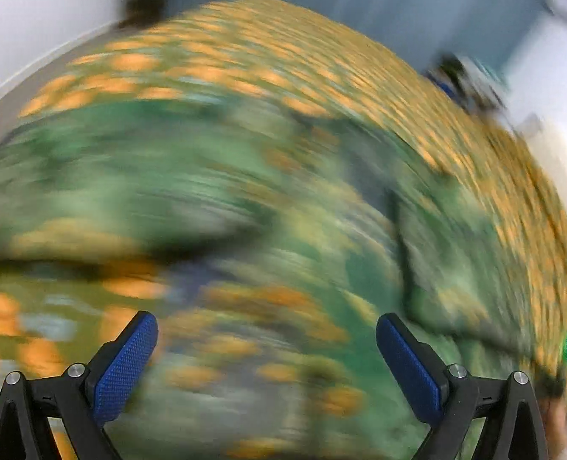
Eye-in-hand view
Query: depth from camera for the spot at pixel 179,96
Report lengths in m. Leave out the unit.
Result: 0.280
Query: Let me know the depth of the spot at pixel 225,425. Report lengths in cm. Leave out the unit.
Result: 11.0
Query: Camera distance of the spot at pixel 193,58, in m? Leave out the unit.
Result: 0.351
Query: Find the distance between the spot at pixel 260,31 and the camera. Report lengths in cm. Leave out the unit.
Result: 56.6
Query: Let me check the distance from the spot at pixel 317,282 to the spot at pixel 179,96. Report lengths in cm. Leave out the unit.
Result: 27.4
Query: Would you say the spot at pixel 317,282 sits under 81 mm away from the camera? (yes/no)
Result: no
